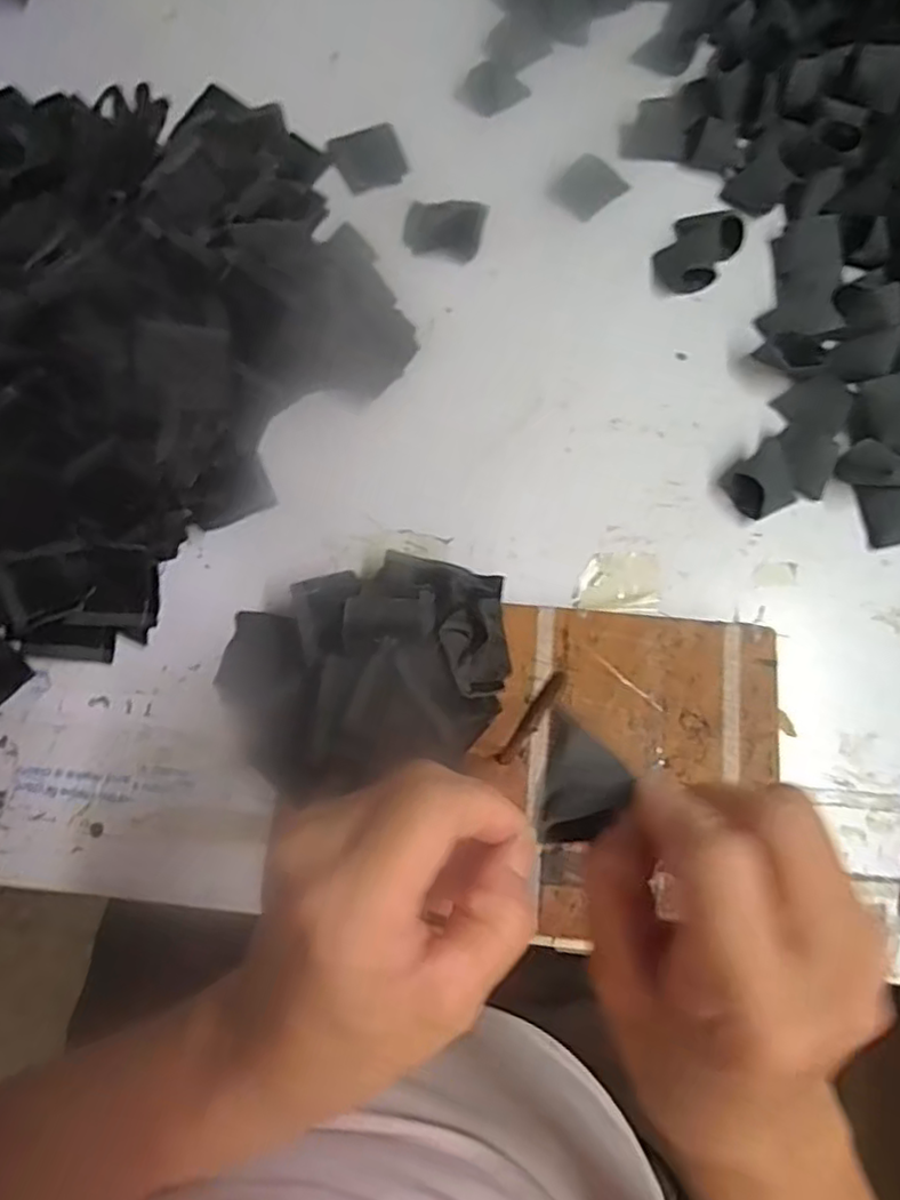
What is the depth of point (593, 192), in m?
0.500
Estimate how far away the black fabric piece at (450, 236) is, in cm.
50.5
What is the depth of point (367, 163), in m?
0.519
